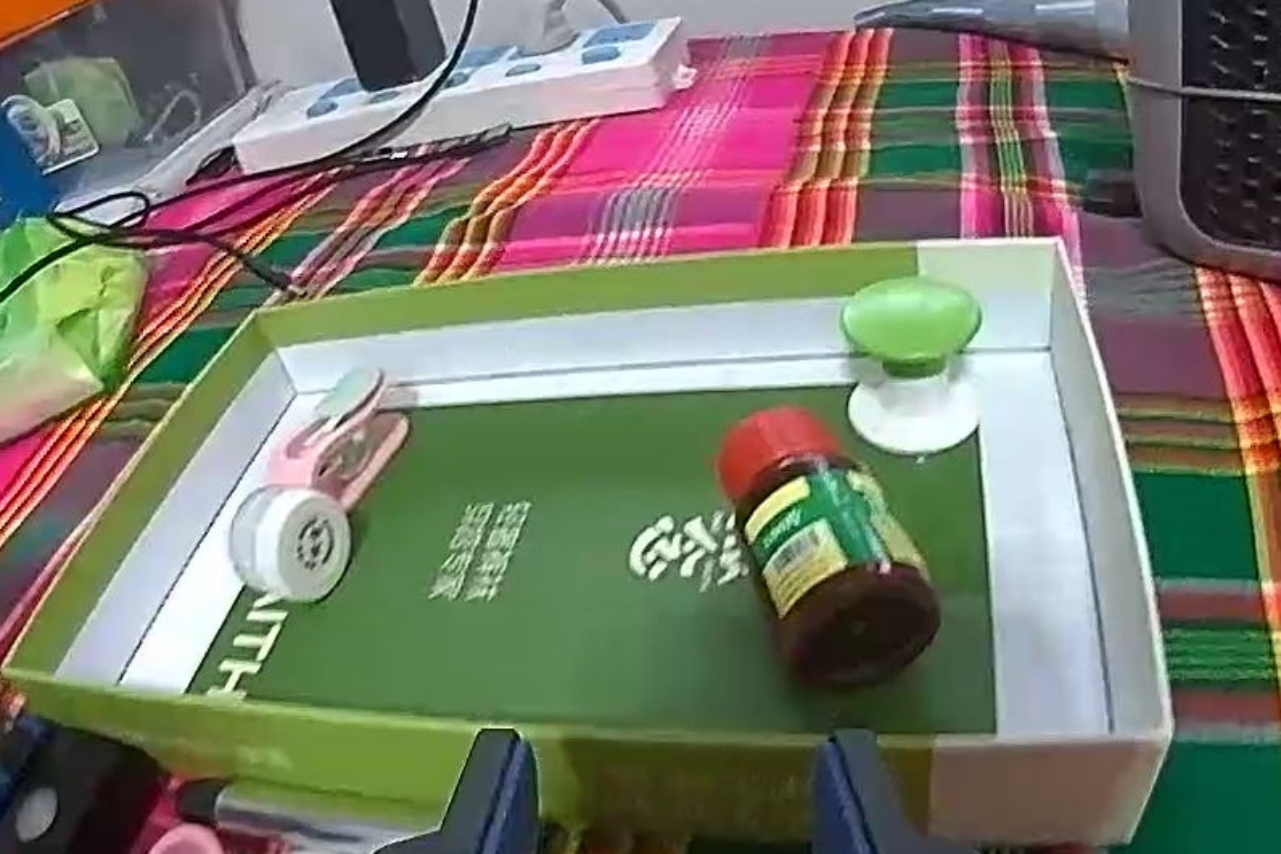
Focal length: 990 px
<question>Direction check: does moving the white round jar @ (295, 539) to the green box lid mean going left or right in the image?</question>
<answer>Right</answer>
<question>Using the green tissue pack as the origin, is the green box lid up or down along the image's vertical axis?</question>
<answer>Down</answer>
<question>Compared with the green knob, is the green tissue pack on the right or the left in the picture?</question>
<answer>Left</answer>
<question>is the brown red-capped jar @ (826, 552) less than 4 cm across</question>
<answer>Yes</answer>
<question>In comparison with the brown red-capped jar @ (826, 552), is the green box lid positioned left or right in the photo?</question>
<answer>Right</answer>
